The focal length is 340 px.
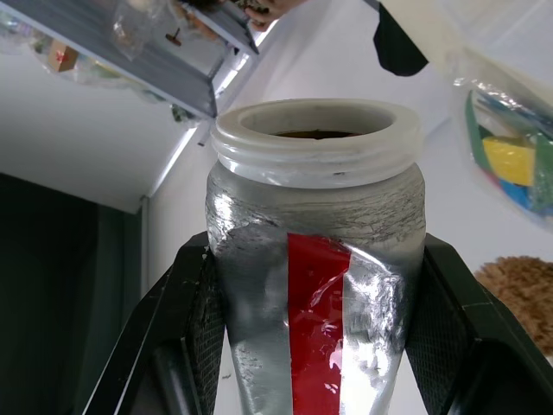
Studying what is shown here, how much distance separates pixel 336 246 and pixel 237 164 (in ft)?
0.078

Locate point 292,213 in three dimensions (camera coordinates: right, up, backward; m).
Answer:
(0.003, -0.001, -0.062)

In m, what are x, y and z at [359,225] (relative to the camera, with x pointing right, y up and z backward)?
(0.015, -0.003, -0.061)

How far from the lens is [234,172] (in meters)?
0.066

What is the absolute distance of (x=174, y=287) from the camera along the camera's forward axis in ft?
0.224

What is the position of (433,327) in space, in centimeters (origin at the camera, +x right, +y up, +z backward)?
(3.3, -2.4, -7.0)

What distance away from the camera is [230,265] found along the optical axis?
0.234 feet

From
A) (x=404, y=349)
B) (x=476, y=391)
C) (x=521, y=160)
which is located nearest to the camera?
(x=476, y=391)

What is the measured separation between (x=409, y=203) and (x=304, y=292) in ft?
0.087

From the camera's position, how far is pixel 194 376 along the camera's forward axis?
0.064 meters

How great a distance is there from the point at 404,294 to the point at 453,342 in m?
0.013

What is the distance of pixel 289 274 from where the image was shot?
0.217ft

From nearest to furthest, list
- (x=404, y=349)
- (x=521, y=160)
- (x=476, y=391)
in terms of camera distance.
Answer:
(x=476, y=391), (x=404, y=349), (x=521, y=160)

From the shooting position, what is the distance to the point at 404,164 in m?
0.062

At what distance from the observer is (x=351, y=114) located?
3.05 inches

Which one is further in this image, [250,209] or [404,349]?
[404,349]

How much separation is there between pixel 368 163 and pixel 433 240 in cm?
3.5

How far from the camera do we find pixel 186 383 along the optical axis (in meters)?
0.063

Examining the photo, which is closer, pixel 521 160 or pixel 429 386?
pixel 429 386

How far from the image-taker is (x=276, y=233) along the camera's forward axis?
0.064 metres

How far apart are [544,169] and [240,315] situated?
24.5 cm
